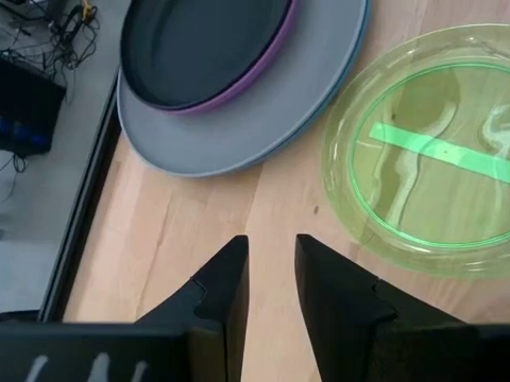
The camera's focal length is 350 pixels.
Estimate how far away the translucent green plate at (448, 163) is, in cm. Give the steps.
Real size ~ 16.1 cm
Edges: (448, 30), (448, 275)
Size in the image = 275 - 30 = 245 px
Depth = focal length * real size / size in the image = 350 * 16.1 / 245 = 23.0 cm
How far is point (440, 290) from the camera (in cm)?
20.1
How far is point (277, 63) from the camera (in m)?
0.289
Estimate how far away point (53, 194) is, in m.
2.174
